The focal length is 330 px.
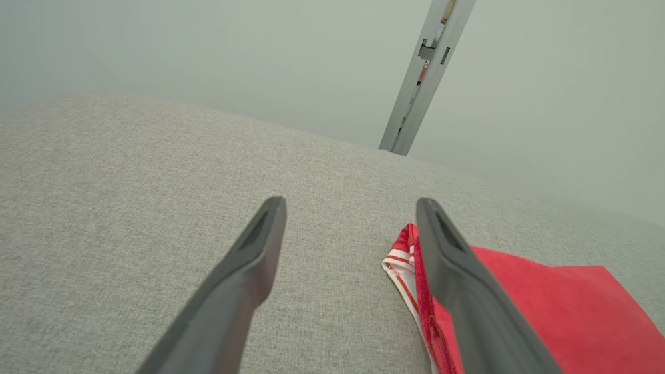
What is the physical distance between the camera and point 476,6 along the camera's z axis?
0.626 metres

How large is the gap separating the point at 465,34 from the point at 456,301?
0.713 metres

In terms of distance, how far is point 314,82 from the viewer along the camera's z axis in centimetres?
69.7

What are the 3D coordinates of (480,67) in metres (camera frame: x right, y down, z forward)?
(0.318, -0.257, 0.686)

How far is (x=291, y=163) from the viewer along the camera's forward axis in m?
0.357

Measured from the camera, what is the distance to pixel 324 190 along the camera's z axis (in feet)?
1.071

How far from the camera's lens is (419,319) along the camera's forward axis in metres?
0.226

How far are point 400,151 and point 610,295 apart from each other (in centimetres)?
57.6

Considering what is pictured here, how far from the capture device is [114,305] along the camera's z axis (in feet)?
0.610

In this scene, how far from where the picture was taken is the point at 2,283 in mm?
180

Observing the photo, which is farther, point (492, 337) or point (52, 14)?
point (52, 14)

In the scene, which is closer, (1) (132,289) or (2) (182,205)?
(1) (132,289)

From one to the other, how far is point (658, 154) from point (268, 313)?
1086 millimetres

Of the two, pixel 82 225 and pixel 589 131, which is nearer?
pixel 82 225

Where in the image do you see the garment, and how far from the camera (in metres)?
[580, 341], 0.207 metres

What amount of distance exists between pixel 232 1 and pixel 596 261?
70.3 centimetres

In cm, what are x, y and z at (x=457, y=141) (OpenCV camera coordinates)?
(30.4, -11.0, 77.6)

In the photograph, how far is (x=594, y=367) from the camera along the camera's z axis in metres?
0.196
